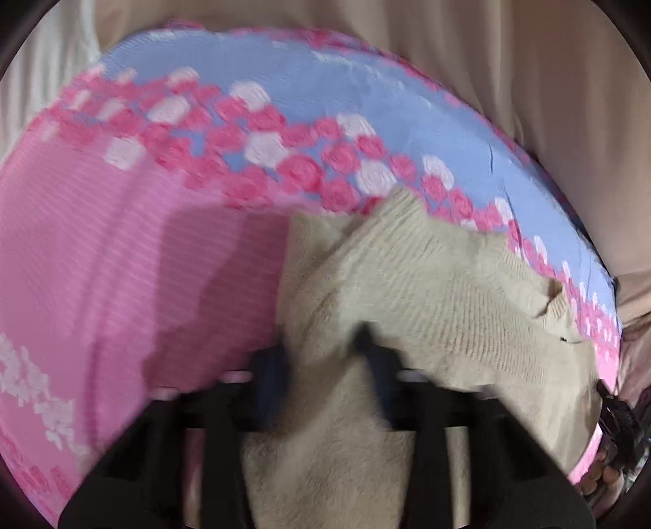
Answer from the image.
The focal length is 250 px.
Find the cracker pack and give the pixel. I can't find the cracker pack in this picture.
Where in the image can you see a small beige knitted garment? x=427, y=293
